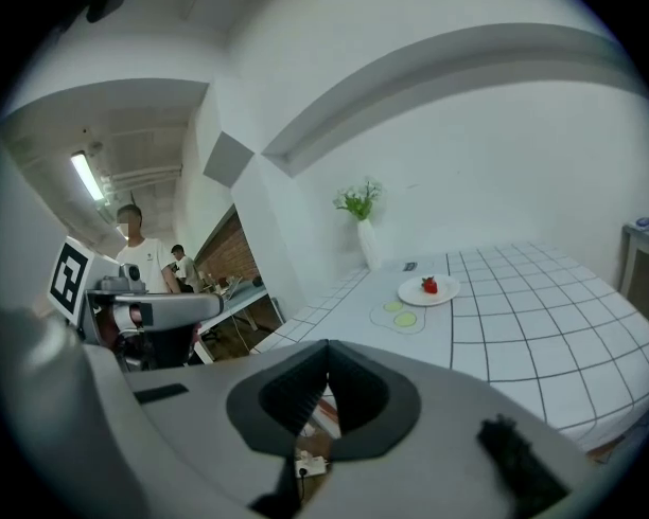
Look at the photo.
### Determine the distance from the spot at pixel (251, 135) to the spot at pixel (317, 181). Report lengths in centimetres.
~45 centimeters.

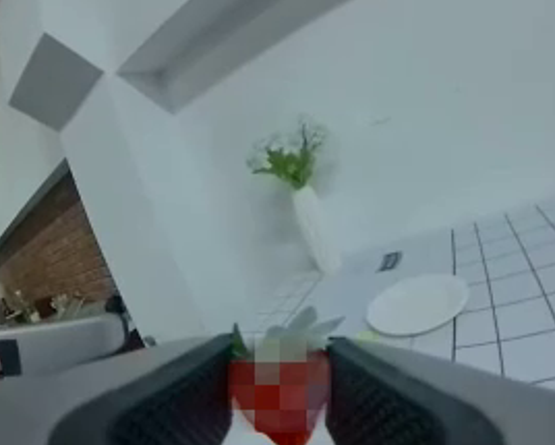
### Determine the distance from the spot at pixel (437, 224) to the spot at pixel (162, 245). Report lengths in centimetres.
~70 centimeters.

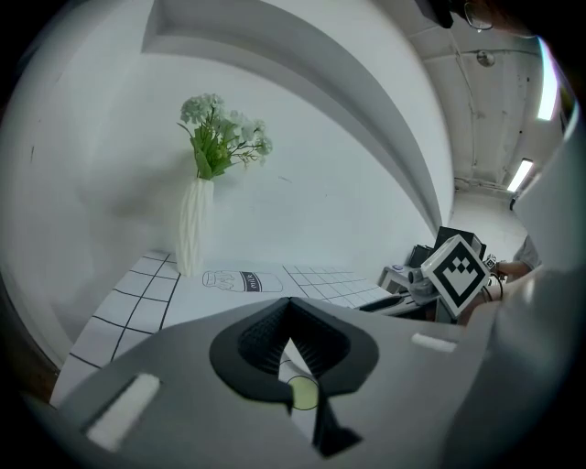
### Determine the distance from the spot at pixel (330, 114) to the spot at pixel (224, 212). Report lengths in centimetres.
~50 centimeters.

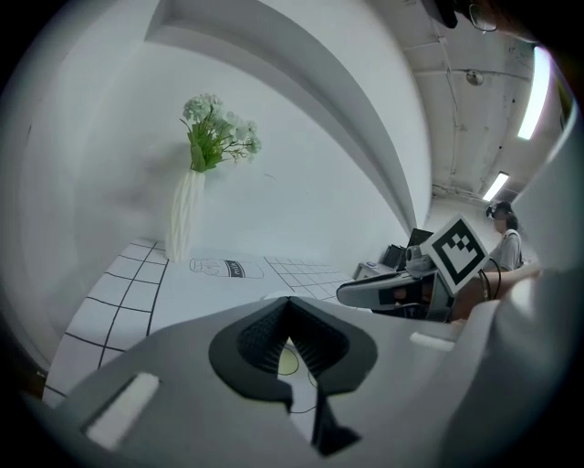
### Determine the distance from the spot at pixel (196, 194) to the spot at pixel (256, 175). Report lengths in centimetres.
~21 centimeters.

